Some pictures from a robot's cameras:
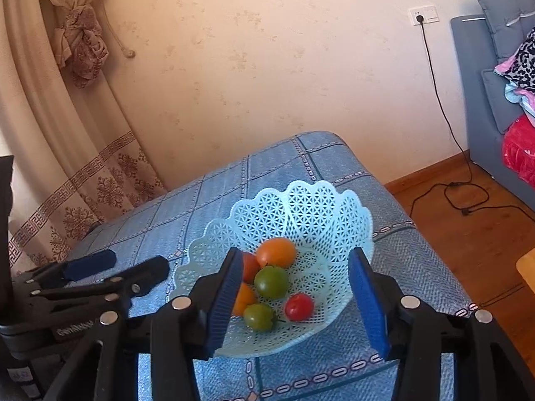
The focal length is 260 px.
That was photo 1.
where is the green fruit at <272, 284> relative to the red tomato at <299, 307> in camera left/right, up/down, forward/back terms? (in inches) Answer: 1.0 left; 0.4 up; 1.0 forward
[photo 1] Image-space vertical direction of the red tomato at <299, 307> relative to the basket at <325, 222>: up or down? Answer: down
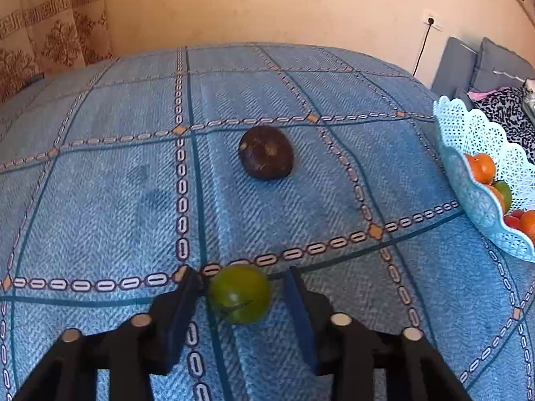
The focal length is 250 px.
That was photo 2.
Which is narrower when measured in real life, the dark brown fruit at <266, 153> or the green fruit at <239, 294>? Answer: green fruit
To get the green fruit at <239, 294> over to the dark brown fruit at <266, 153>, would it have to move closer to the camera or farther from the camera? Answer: farther
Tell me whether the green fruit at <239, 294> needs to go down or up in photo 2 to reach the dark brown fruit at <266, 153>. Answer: up
